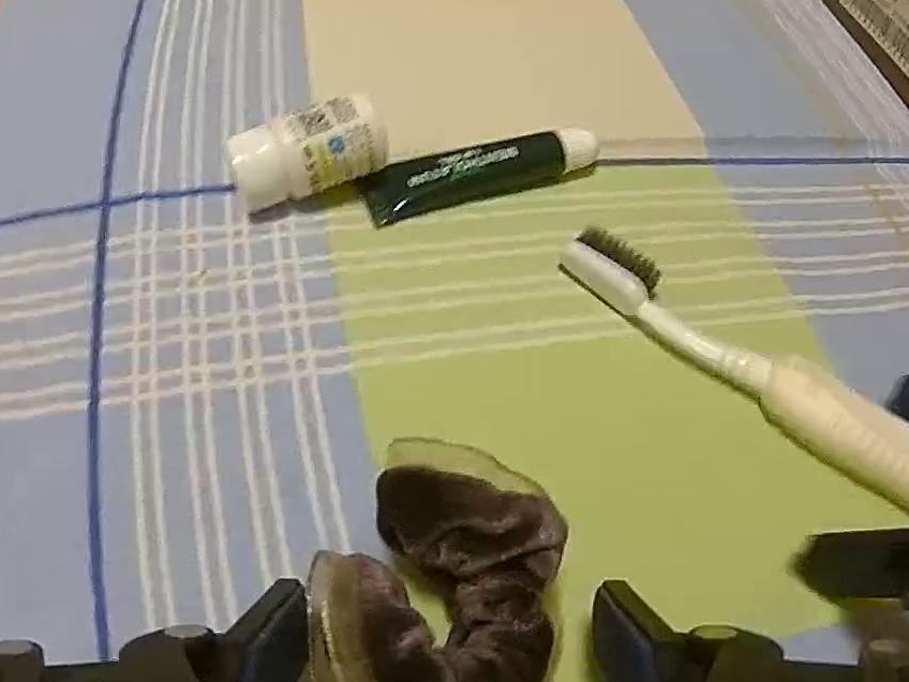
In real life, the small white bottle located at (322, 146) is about 47 mm long.
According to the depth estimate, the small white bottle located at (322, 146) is 226 mm from the camera.
